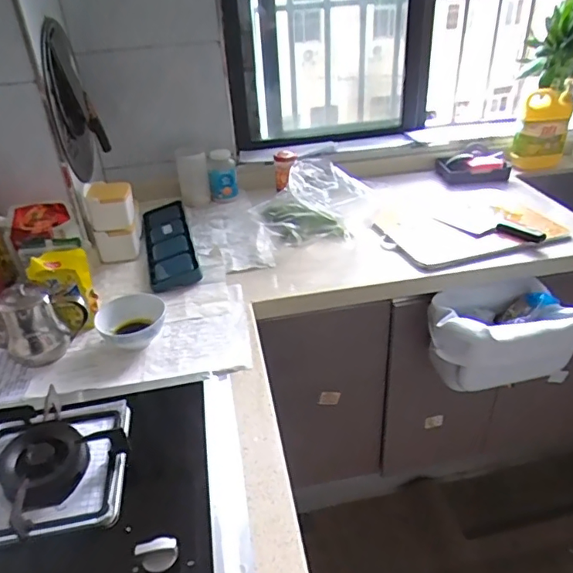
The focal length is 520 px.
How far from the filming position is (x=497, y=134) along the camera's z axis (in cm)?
160.6

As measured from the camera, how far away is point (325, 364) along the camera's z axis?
129.6 centimetres

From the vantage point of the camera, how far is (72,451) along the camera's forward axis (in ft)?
2.251

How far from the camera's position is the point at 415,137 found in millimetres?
1601

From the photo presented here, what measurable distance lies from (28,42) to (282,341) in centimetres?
79.6

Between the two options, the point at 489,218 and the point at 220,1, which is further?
the point at 489,218

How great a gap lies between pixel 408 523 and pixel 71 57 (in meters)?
1.498

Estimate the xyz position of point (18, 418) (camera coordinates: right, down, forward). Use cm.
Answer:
(-39.9, 19.6, 76.7)

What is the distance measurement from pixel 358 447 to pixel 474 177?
2.827 ft

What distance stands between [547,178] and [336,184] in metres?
0.838

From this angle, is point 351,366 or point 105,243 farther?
point 351,366

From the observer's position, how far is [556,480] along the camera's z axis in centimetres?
172.8

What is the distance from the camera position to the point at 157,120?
1475mm

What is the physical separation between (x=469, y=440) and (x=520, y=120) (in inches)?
37.87

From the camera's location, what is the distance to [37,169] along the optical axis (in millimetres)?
1053

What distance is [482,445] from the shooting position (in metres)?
1.564

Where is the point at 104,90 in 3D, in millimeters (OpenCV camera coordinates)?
(-502, -541, 1423)

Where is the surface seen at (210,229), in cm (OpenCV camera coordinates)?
(-19.2, -14.3, 130.0)

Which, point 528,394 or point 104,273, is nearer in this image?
point 104,273

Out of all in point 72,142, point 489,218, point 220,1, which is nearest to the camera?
point 72,142

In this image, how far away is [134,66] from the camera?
137.9cm

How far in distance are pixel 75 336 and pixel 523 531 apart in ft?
4.277

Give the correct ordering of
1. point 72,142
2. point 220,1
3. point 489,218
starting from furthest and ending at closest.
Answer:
point 489,218 → point 220,1 → point 72,142
